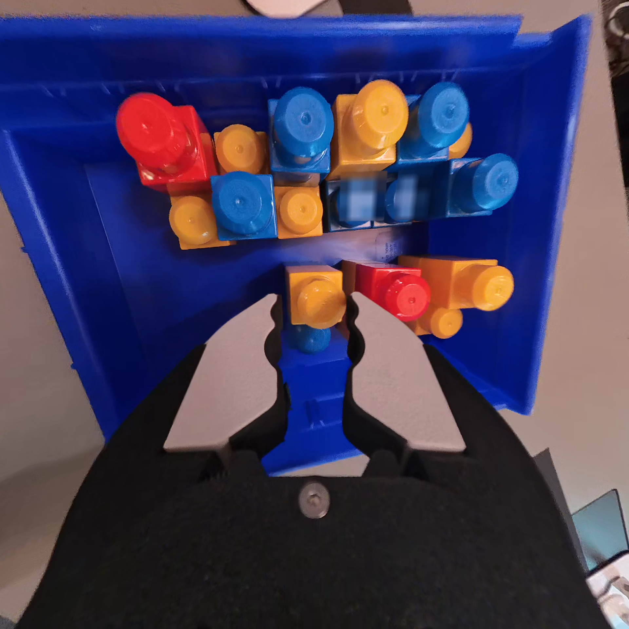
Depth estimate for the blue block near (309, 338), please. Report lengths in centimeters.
17.9 cm
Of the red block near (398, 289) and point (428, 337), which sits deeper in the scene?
point (428, 337)
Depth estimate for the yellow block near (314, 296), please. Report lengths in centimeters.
13.6 cm
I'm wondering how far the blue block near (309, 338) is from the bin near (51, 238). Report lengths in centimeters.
16.2 cm
